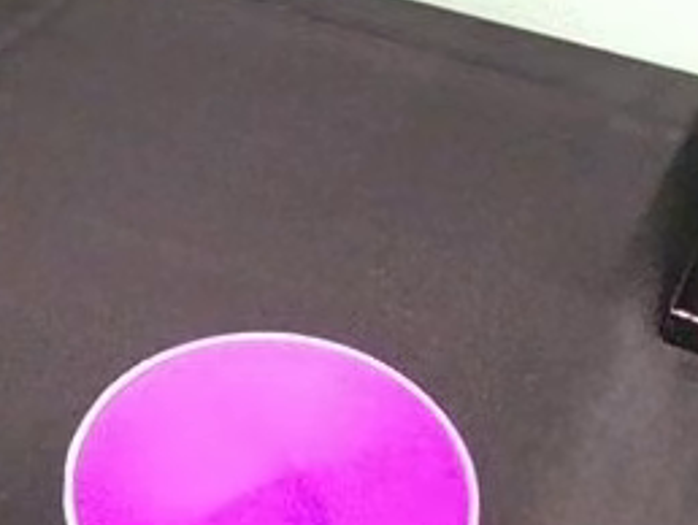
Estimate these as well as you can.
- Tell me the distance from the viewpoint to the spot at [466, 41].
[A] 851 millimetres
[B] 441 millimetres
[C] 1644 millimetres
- B
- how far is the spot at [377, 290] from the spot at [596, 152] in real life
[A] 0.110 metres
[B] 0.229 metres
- A
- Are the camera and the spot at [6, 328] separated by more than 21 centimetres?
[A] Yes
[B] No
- A
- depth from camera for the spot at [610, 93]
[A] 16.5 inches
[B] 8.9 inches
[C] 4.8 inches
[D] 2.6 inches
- A
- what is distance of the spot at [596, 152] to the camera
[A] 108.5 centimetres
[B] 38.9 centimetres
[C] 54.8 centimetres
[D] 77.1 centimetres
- B
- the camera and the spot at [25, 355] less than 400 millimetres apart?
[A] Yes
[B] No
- A
